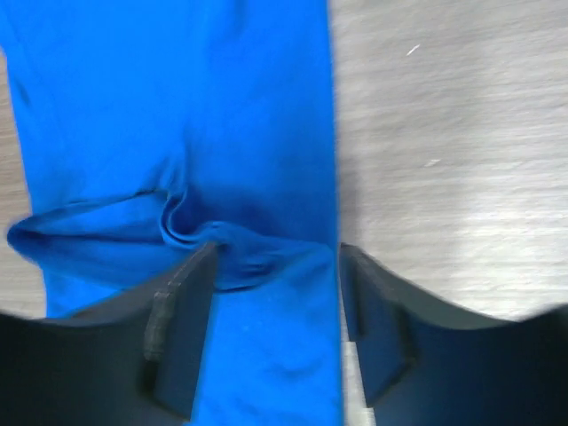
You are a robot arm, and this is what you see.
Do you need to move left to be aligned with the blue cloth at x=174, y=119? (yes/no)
Yes
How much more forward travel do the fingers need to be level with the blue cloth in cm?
11.4 centimetres
